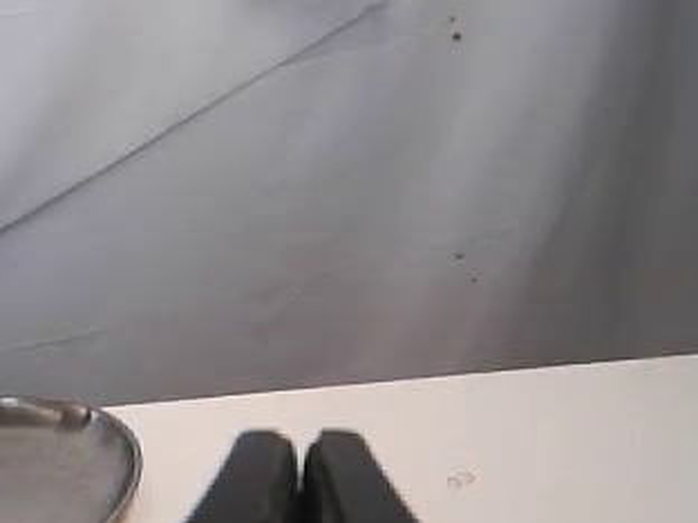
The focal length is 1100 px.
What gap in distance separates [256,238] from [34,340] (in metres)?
0.294

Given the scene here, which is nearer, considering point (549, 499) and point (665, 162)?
point (549, 499)

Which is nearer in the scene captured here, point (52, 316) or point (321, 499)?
point (321, 499)

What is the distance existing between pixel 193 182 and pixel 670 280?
574mm

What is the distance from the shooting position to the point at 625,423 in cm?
65.3

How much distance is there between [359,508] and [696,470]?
1.773 feet

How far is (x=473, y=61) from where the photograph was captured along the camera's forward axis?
4.035 feet

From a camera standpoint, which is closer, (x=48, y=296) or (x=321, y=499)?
(x=321, y=499)

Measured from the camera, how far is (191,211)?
1.262 metres

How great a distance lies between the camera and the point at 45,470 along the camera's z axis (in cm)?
66.8

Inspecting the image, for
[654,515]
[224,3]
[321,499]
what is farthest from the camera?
[224,3]

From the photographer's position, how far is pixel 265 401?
2.398 ft

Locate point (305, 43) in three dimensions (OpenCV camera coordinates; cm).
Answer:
(-4.8, -23.8, 120.0)

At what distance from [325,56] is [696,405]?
672 millimetres

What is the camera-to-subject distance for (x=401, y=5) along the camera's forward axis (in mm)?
1202

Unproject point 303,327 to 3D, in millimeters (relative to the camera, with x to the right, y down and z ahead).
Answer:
(-55, 79, 1320)

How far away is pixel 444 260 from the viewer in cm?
130.6

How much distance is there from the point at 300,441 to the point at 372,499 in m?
0.582

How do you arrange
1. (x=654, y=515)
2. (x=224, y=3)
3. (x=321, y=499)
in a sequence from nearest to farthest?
(x=321, y=499) → (x=654, y=515) → (x=224, y=3)

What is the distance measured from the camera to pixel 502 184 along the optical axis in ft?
4.201

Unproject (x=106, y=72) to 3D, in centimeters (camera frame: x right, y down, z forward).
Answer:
(-26.5, -20.6, 118.9)

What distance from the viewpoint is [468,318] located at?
1.333 meters

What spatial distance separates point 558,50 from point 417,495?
2.474 feet
